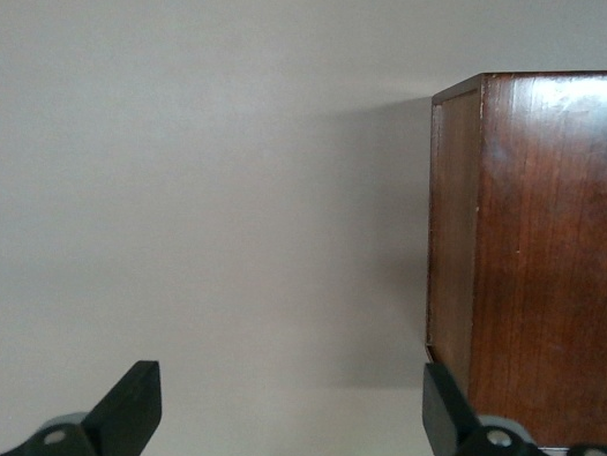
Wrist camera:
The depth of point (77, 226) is 25.4 inches.
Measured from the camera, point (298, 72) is 22.7 inches away.
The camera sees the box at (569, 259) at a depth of 15.0 inches.
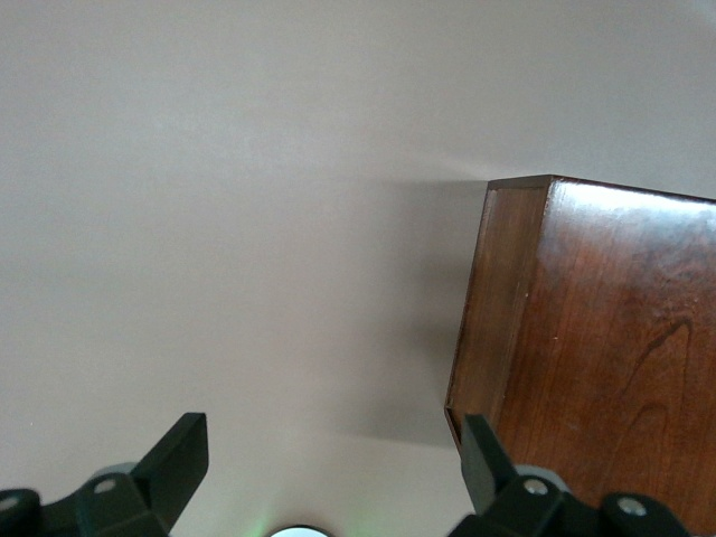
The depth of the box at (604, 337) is 16.5 inches.
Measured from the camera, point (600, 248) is 15.9 inches away.
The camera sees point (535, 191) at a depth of 16.8 inches.
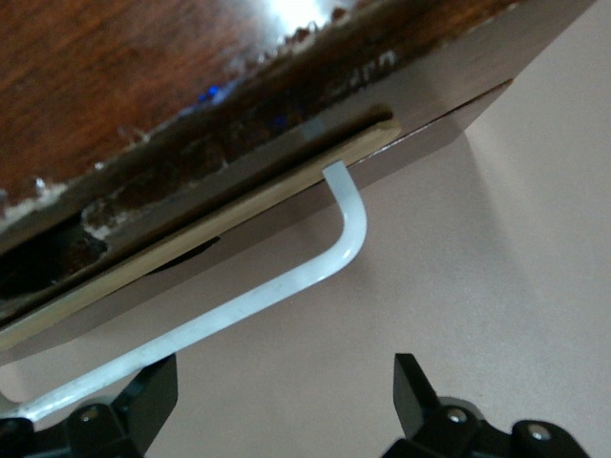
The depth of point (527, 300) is 9.9 inches.
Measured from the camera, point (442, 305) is 10.2 inches away.
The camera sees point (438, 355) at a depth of 10.2 inches.
